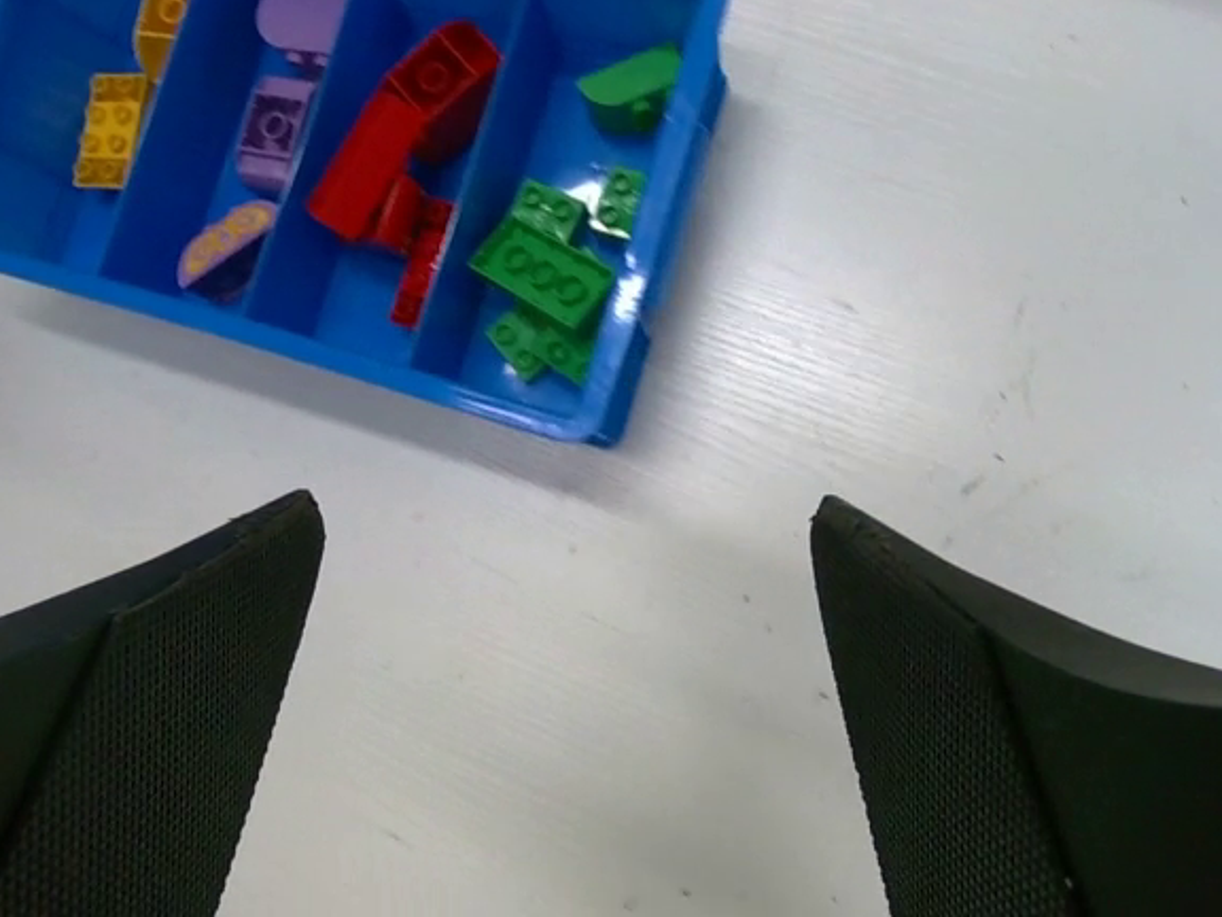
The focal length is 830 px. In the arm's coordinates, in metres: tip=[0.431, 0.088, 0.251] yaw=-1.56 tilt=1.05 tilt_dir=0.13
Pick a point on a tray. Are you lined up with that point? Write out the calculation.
Tray: pixel (567, 5)
Where the gripper would land if lowered straight down: (684, 536)
Gap right in the image ≈ -0.047 m
Gap up in the image ≈ 0.232 m
Image right, in the arm's axes = (cos(yaw), sin(yaw)) = (cos(-1.56), sin(-1.56)) = (0.011, -1.000)
Image up, in the arm's axes = (-sin(yaw), cos(yaw)) = (1.000, 0.011)
Move = gap right * image right + gap up * image up = -0.047 * (0.011, -1.000) + 0.232 * (1.000, 0.011) = (0.231, 0.050) m
New position = tip + move = (0.431, 0.088) + (0.231, 0.050) = (0.662, 0.138) m
Distance to move = sqrt(0.231^2 + 0.050^2) = 0.236 m
Lined up (within 0.02 m)? 0.236 >= 0.02, so no
